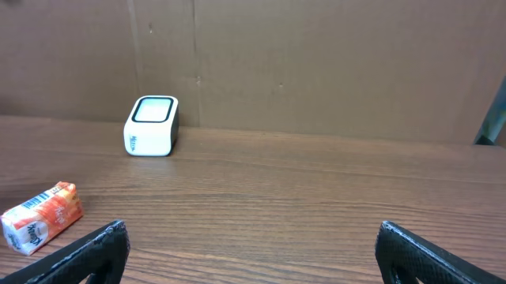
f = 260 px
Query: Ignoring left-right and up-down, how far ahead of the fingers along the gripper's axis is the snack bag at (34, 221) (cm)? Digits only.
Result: 15.0
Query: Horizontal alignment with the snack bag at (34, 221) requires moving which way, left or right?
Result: left
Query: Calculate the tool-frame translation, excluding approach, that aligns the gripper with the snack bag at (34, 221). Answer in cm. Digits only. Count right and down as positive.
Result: [-24.6, 13.1]
